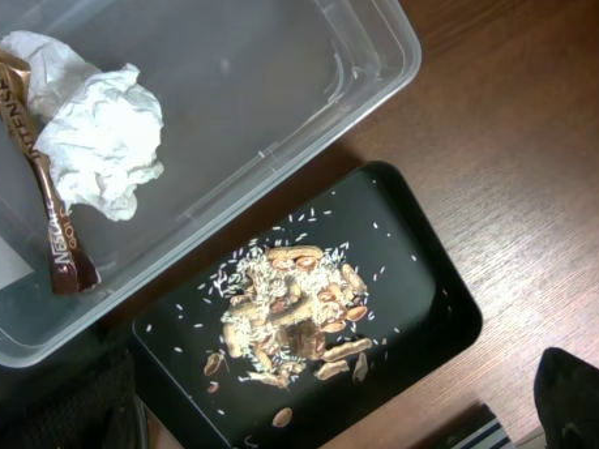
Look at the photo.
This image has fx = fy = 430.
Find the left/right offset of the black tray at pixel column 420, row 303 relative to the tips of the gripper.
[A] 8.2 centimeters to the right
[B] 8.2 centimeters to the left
[A] 8.2 centimeters to the right
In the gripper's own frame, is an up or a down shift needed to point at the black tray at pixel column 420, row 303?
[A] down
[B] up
[A] down
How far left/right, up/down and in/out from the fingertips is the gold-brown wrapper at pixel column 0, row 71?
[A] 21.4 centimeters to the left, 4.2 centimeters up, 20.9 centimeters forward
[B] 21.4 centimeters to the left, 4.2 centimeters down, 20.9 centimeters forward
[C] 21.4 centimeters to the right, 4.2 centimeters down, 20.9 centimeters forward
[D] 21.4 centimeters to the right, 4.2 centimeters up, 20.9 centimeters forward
[A] 21.4 centimeters to the left, 4.2 centimeters up, 20.9 centimeters forward
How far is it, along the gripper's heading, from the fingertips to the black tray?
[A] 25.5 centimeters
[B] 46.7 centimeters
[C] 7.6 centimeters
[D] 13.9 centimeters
[A] 25.5 centimeters
